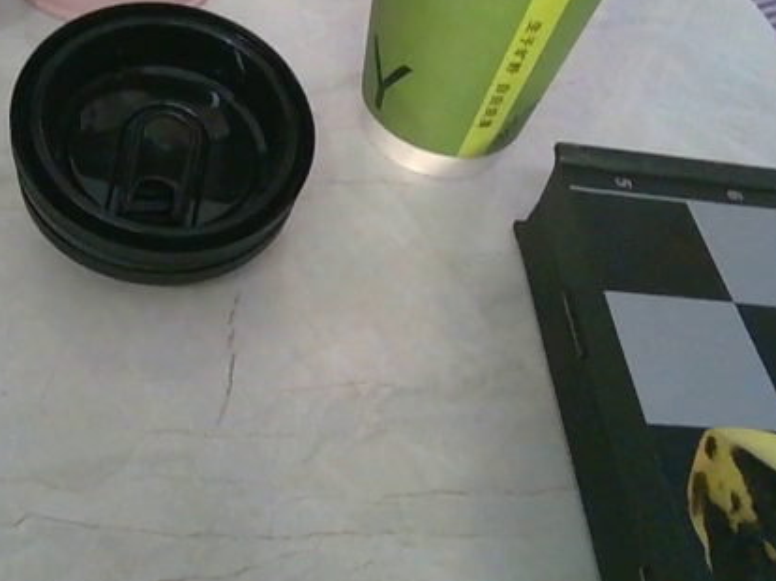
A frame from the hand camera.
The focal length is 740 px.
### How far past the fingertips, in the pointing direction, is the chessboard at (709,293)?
109 mm

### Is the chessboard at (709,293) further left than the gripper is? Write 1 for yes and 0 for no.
0

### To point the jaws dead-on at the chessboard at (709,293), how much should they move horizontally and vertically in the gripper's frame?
right: 111 mm, then down: 47 mm

